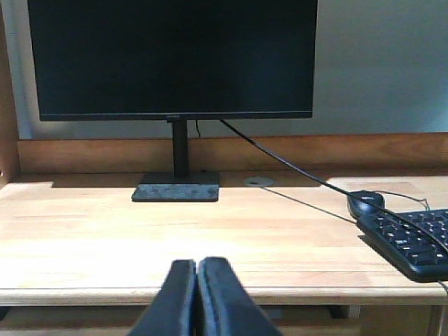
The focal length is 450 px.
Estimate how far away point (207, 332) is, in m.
0.087
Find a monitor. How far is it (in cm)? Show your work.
Position in the image: (175, 48)
Edges: (37, 86), (312, 86)
Size in the image = 312 - 37 = 275 px
Real size ≈ 52.6 cm
Distance = focal length × real size / size in the image = 450 × 52.6 / 275 = 86.1 cm
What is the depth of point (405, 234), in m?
0.650
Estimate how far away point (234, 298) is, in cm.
9.5
